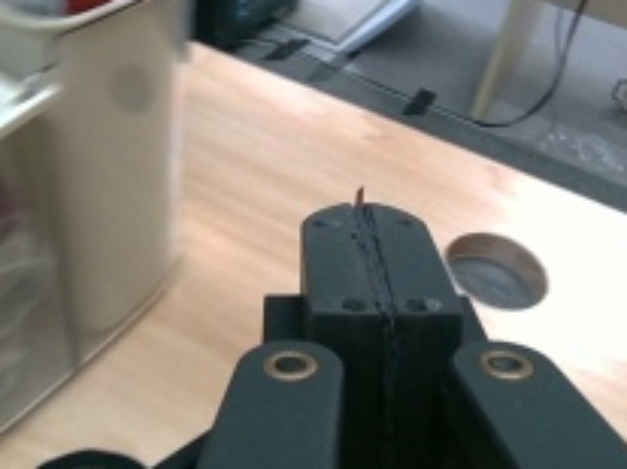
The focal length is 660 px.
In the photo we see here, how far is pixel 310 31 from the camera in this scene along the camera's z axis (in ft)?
5.99

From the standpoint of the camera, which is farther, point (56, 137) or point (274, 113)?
point (274, 113)

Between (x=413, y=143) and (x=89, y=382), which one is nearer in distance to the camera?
(x=89, y=382)

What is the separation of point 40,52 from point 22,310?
8.1 cm

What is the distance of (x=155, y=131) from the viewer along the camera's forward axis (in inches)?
8.51

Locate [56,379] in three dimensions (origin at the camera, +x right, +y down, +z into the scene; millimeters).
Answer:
(-92, 52, 234)

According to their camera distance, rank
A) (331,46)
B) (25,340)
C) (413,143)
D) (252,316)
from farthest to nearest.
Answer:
(331,46), (413,143), (252,316), (25,340)

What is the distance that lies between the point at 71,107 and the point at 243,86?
23.8 cm

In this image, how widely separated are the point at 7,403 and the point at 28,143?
9.7 centimetres

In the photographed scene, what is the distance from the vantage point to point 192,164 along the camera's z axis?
1.119 ft

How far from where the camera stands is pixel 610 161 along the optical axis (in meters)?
1.58

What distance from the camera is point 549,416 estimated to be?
6.4cm

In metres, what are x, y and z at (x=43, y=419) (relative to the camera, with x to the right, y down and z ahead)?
(-0.095, 0.065, 0.230)

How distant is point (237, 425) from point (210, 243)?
24.4cm

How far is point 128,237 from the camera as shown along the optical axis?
9.15 inches

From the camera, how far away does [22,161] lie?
17.1 cm

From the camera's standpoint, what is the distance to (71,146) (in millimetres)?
182

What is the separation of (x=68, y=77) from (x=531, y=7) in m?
1.49

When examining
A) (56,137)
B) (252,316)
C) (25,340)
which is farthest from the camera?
(252,316)

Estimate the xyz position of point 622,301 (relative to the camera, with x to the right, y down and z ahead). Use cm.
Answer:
(14.5, 3.1, 31.1)

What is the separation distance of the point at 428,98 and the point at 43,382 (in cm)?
154.0

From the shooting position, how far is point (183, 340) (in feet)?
0.86

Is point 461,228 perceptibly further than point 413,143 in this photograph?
No
